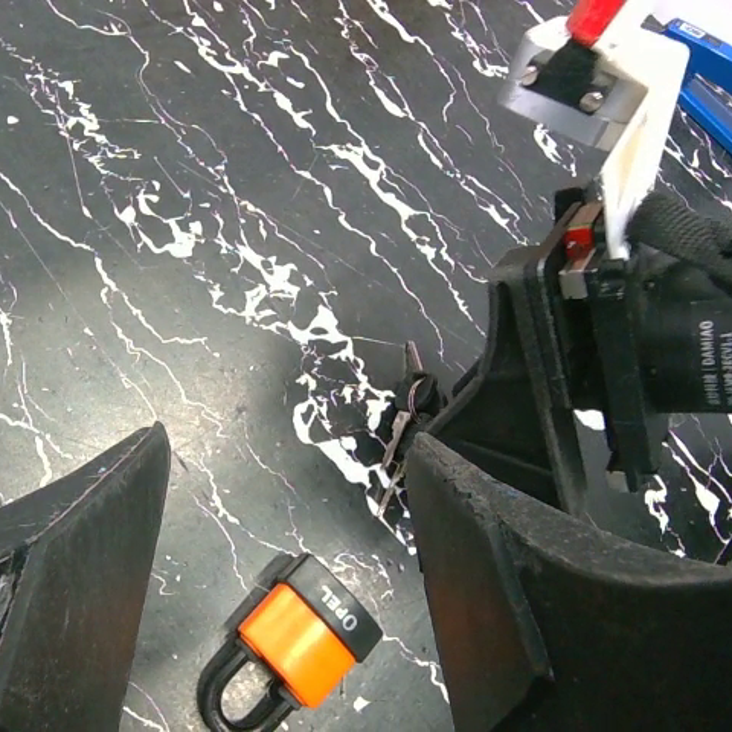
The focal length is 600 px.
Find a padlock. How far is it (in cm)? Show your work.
Position in the image: (310, 632)
Endpoints: (242, 622), (320, 701)
Span in pixels = √((320 - 242)² + (701 - 622)²) = 111 px
True span ≈ 4.2 cm
Distance from the camera = focal length × true span / span in pixels = 600 × 4.2 / 111 = 22.7 cm
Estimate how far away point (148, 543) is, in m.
0.133
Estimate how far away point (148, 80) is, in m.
0.328
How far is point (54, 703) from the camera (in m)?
0.081
